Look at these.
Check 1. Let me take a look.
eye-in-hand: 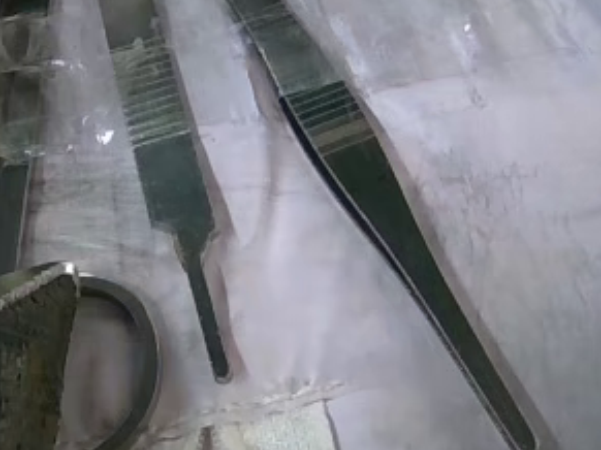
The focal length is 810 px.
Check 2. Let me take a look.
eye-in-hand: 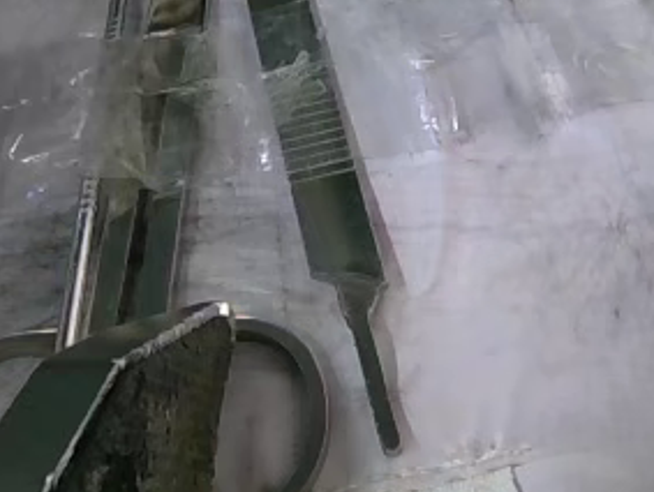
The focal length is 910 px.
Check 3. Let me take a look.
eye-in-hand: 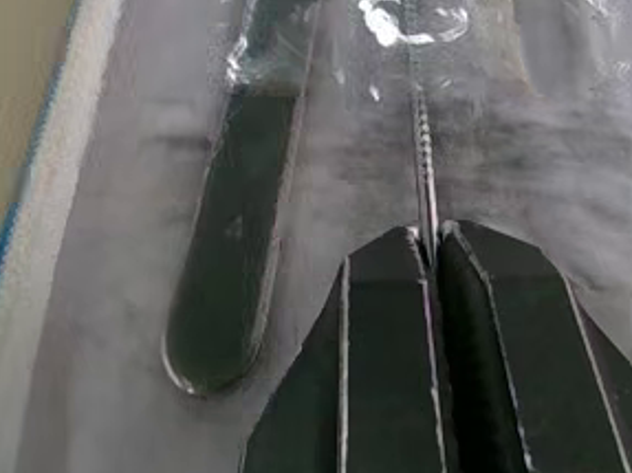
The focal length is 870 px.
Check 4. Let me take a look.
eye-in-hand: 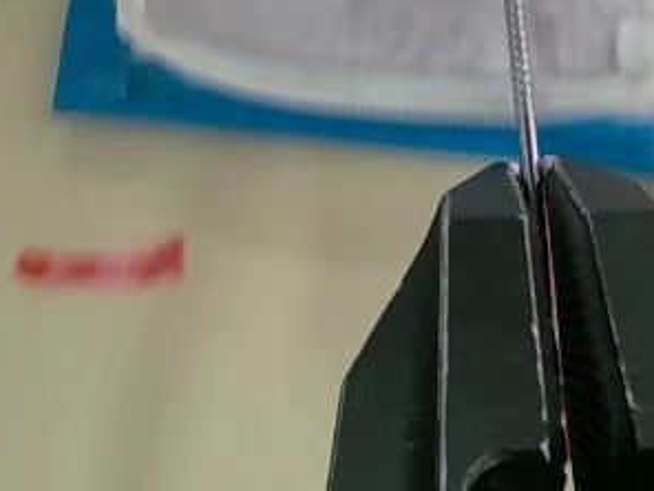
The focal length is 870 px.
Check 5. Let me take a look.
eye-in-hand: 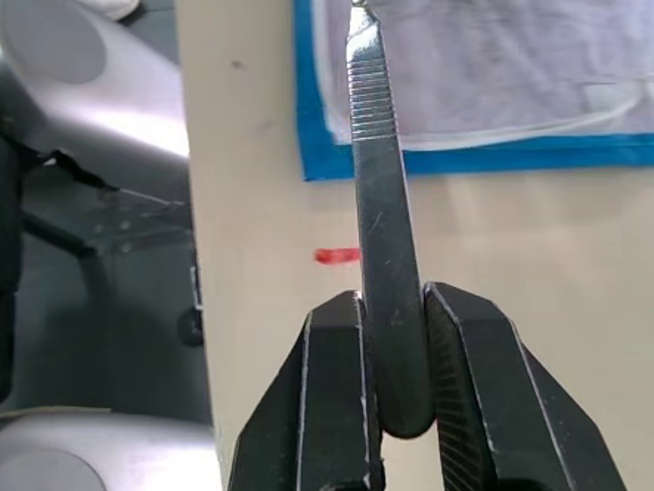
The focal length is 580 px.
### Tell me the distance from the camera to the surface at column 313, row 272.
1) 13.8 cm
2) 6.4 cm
1) 13.8 cm

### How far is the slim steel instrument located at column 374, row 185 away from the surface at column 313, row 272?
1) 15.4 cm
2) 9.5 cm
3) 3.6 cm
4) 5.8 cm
3) 3.6 cm

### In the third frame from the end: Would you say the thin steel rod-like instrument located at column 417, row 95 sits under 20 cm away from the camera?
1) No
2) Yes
2) Yes

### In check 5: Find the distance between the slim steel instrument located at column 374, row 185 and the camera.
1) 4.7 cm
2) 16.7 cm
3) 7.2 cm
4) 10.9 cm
4) 10.9 cm

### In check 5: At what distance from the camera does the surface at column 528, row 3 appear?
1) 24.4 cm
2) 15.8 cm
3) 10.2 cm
2) 15.8 cm

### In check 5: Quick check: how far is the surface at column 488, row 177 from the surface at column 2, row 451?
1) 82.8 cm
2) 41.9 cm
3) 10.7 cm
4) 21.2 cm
4) 21.2 cm

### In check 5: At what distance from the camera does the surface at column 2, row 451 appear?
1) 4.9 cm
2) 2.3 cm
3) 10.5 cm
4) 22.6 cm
4) 22.6 cm

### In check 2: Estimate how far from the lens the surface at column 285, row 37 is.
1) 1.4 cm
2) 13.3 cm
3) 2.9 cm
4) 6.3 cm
2) 13.3 cm

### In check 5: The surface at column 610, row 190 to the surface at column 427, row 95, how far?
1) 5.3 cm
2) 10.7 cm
1) 5.3 cm

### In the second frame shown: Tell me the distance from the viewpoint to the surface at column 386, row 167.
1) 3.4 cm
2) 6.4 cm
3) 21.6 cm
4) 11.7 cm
4) 11.7 cm

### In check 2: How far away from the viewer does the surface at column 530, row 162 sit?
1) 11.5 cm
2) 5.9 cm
1) 11.5 cm

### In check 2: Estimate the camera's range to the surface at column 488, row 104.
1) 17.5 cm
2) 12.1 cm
2) 12.1 cm

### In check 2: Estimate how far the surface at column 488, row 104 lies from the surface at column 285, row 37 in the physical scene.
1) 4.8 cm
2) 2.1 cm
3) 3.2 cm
3) 3.2 cm

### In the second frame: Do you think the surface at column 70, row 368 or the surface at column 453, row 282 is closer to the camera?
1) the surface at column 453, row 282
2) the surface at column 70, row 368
2) the surface at column 70, row 368

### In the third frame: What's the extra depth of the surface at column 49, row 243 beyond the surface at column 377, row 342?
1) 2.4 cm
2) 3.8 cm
2) 3.8 cm

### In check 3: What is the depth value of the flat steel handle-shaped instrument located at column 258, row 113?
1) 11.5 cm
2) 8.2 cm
1) 11.5 cm

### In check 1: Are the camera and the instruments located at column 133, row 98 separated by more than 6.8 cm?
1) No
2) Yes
2) Yes

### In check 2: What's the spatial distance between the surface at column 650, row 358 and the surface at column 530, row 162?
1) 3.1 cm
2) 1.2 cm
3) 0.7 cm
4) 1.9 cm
1) 3.1 cm

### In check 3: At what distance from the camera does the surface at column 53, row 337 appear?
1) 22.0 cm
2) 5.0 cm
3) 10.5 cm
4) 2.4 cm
3) 10.5 cm

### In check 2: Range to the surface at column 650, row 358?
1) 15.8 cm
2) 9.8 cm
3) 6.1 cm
2) 9.8 cm

